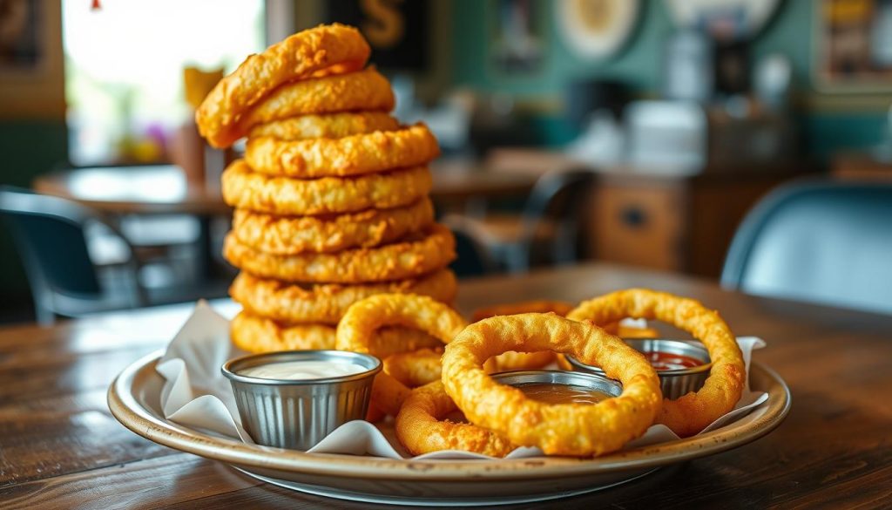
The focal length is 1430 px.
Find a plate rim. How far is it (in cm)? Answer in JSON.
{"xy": [429, 467], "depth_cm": 50.2}
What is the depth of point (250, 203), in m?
0.643
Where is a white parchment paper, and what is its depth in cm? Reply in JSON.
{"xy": [219, 408], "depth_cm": 57.5}
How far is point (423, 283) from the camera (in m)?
0.660
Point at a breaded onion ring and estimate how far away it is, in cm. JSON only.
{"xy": [351, 260], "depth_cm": 63.7}
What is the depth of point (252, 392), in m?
0.555
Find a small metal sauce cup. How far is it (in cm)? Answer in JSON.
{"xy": [299, 398], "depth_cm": 55.1}
